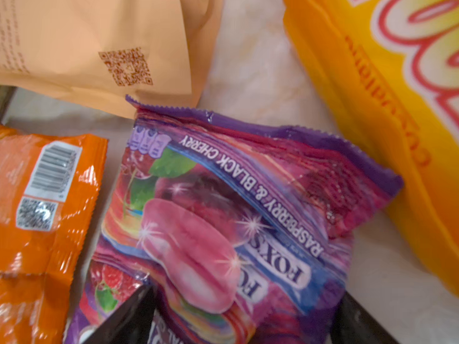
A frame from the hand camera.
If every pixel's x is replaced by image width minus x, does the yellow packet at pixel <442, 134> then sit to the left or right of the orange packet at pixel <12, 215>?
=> left
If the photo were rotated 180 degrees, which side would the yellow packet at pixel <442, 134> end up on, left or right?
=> left
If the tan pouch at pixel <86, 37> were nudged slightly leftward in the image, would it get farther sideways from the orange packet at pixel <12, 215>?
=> no
